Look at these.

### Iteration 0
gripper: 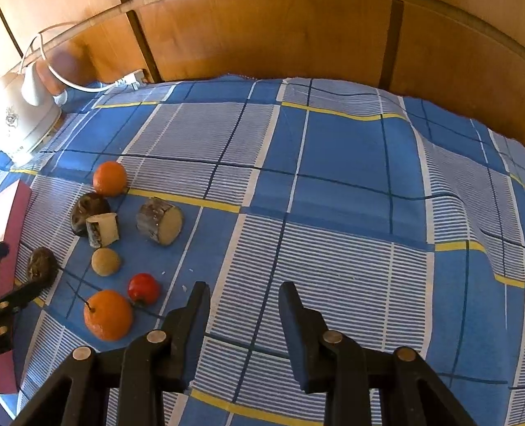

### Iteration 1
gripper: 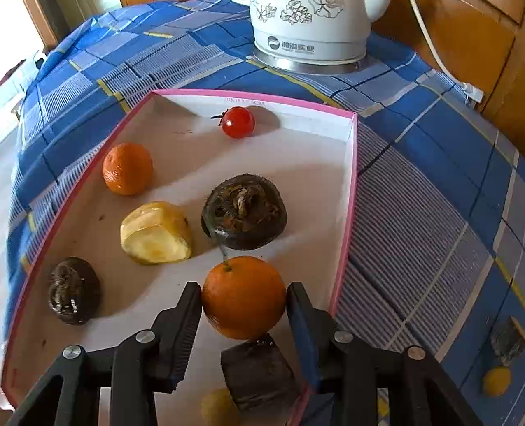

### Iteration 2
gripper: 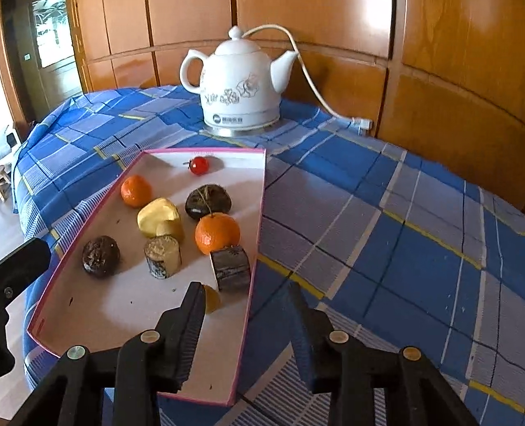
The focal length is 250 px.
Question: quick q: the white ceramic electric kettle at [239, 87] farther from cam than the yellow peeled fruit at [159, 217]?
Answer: yes

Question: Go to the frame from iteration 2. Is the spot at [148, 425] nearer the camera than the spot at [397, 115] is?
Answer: yes

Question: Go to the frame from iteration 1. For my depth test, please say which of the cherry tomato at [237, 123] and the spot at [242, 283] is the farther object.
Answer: the cherry tomato at [237, 123]

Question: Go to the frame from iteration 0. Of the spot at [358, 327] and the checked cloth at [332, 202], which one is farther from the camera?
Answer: The checked cloth at [332, 202] lies farther out.

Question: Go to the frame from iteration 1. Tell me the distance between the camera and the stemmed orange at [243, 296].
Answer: That's 10.3 centimetres.

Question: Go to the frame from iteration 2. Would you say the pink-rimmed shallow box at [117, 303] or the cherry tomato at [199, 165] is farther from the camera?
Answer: The cherry tomato is more distant.

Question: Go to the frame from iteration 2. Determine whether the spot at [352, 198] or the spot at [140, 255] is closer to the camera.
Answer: The spot at [140, 255] sits closer.

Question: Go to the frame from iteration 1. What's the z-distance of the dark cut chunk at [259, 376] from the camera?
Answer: Roughly 8.9 centimetres.

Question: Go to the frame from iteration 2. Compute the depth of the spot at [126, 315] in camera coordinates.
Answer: It's about 18.5 centimetres away.

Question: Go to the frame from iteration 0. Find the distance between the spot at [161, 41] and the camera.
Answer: Estimated at 31.9 centimetres.

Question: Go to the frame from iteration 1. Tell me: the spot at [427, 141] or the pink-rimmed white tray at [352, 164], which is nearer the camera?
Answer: The closer one is the pink-rimmed white tray at [352, 164].

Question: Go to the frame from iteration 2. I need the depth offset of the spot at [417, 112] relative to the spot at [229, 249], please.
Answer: By about 19.8 centimetres.

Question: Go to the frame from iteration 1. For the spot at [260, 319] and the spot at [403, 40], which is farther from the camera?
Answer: The farther one is the spot at [403, 40].

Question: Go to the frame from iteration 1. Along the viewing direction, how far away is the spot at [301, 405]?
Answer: The depth is 8.7 centimetres.

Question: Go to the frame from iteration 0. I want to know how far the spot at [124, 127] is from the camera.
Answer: Somewhere near 30.8 centimetres.

